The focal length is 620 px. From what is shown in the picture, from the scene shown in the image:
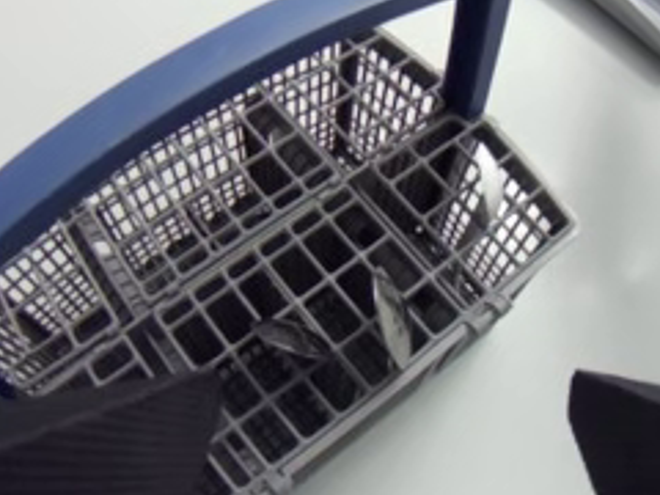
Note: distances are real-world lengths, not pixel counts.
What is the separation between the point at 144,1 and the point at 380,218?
0.33m

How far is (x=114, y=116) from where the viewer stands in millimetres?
132

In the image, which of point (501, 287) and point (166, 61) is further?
point (501, 287)

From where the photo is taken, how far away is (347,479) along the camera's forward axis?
30.5 centimetres

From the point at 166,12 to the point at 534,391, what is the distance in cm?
37.3

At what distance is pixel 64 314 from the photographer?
8.38 inches

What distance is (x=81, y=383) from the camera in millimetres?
205

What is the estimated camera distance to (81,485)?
0.221ft

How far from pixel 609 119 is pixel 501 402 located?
22.5 cm

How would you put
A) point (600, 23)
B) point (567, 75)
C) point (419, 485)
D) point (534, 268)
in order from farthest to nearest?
point (600, 23), point (567, 75), point (419, 485), point (534, 268)

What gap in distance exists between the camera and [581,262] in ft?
1.18

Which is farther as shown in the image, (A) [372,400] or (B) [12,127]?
(B) [12,127]

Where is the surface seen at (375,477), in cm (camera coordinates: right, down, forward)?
(2.2, 11.8, 30.6)

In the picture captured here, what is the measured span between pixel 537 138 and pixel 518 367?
0.16 meters

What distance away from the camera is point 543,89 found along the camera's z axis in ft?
1.37

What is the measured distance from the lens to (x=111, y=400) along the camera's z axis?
7.8 cm

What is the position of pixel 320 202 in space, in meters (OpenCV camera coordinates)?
(-0.004, -0.017, 0.234)

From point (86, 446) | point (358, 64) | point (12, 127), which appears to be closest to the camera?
point (86, 446)

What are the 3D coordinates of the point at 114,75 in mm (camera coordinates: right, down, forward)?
(-156, -121, 415)

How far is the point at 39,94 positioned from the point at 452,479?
0.37 metres

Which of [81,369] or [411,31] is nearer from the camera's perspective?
[81,369]

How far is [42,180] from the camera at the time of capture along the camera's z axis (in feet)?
0.42

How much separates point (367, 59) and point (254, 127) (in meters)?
0.06
